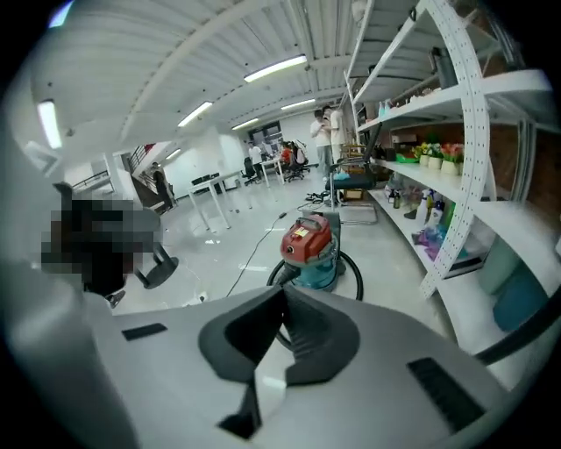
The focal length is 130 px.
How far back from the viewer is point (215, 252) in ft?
4.871

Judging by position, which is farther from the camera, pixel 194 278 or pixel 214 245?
pixel 214 245

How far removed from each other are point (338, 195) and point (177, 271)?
7.627ft

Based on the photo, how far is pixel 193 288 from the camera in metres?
1.011

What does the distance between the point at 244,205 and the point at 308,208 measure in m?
1.551

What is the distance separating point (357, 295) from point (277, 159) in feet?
11.882

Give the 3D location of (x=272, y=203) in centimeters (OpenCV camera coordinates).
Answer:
(-18.0, -35.0, 260.7)

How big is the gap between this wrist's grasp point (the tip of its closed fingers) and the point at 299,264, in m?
0.533

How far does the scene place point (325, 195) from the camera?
6.797 feet

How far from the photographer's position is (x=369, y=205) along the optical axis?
5.150 feet

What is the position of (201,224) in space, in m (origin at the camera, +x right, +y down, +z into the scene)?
(-1.650, 0.089, 2.491)

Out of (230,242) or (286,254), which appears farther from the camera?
(230,242)

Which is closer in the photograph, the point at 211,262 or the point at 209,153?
the point at 211,262

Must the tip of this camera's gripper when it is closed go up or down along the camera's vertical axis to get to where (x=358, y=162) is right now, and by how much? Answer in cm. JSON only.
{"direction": "up", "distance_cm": 56.2}

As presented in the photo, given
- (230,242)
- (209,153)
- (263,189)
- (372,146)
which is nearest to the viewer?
(372,146)

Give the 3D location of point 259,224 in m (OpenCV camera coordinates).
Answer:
(-0.317, 0.061, 1.870)

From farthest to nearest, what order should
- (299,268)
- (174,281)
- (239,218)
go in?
(239,218) → (174,281) → (299,268)

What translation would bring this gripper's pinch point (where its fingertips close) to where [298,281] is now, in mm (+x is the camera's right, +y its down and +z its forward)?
(105, 291, 605)

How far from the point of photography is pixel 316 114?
2506 mm

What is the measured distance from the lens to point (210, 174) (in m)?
5.448

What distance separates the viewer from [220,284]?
100.8 centimetres

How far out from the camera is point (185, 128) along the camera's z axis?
363.6cm

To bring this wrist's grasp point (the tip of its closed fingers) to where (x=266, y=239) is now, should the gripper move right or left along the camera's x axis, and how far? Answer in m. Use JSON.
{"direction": "left", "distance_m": 0.165}

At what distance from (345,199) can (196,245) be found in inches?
90.66

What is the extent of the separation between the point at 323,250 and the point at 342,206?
1.368 meters

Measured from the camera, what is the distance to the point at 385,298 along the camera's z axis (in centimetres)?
60.8

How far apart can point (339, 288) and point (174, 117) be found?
5.135 meters
